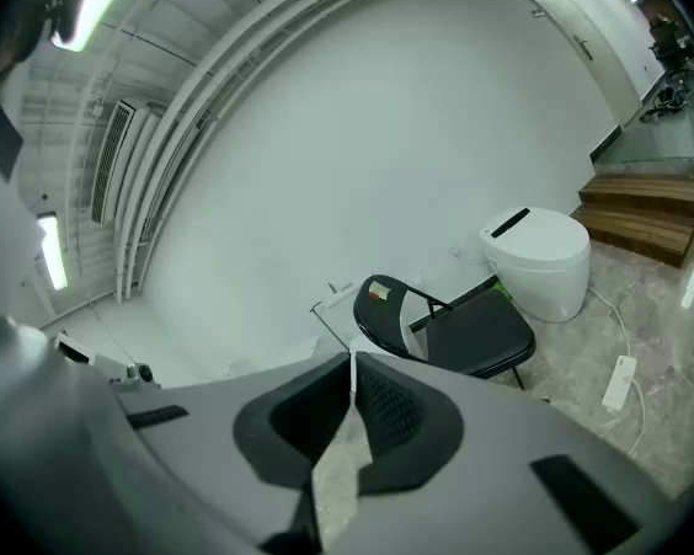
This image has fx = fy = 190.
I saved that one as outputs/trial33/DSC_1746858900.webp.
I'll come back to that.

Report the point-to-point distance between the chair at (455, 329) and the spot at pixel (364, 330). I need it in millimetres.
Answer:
About 474 millimetres.
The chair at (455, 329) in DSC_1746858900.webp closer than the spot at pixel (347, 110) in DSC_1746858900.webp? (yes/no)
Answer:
Yes.
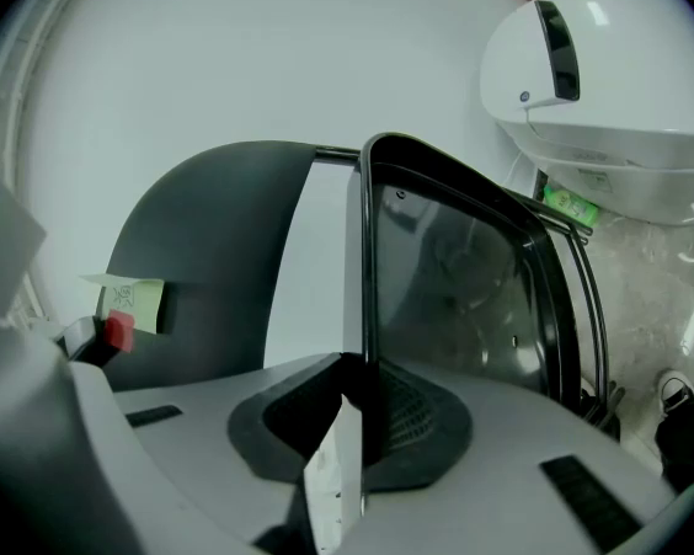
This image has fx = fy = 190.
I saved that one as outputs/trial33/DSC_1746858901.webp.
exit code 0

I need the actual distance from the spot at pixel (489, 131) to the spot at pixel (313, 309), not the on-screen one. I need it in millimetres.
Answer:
About 772 millimetres.
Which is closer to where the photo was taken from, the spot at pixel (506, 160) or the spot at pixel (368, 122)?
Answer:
The spot at pixel (368, 122).
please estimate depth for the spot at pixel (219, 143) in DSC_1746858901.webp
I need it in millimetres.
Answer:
About 333 millimetres.
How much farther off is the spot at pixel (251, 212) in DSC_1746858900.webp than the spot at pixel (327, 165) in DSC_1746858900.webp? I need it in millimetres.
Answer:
About 237 millimetres.
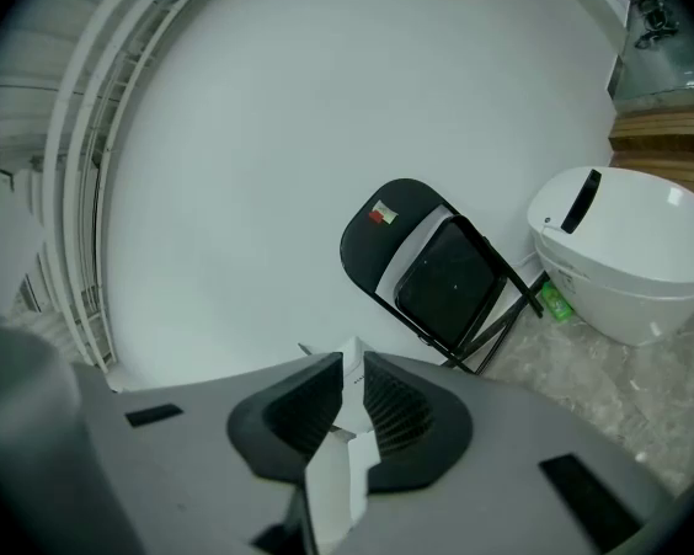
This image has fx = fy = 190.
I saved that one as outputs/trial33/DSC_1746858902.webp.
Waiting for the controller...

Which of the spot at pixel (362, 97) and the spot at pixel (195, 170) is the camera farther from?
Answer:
The spot at pixel (195, 170).
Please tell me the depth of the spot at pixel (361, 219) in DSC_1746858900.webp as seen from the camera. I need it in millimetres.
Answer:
About 1319 millimetres.
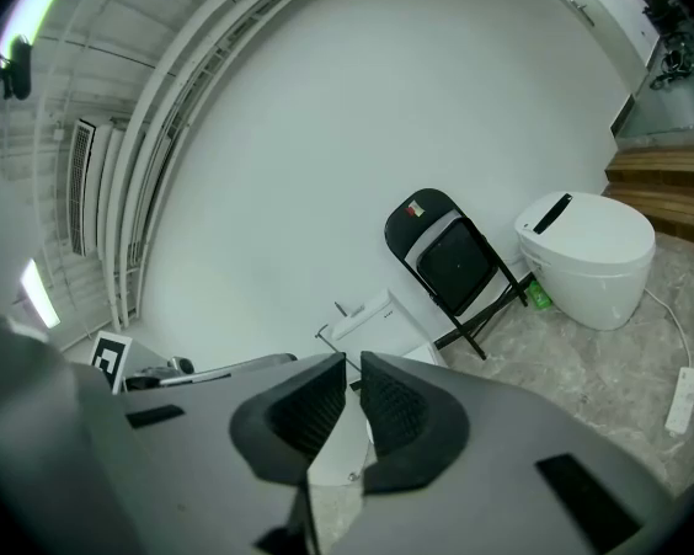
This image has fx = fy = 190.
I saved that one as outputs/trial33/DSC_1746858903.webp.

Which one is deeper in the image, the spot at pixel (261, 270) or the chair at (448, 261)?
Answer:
The spot at pixel (261, 270).
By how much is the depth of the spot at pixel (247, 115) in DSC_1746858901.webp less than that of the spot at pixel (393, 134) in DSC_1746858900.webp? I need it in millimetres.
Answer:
748 millimetres.
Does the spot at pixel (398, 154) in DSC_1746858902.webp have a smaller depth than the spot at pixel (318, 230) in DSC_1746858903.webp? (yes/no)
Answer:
Yes.
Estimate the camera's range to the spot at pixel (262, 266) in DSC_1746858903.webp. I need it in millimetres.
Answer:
About 1288 millimetres.
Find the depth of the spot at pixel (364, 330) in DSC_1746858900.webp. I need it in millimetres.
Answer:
About 565 millimetres.
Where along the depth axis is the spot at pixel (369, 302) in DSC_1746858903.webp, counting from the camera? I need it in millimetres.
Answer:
About 950 millimetres.
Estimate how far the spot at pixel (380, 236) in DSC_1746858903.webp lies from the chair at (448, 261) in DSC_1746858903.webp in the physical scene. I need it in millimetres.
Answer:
About 406 millimetres.
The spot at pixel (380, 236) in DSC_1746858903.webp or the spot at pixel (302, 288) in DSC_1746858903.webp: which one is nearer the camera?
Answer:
The spot at pixel (380, 236) in DSC_1746858903.webp.
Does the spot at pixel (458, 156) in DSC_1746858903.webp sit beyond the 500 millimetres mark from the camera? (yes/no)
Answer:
Yes.
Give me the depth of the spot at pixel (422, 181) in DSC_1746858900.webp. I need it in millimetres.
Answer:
About 1143 millimetres.
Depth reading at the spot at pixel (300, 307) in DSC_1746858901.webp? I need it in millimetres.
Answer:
About 534 millimetres.
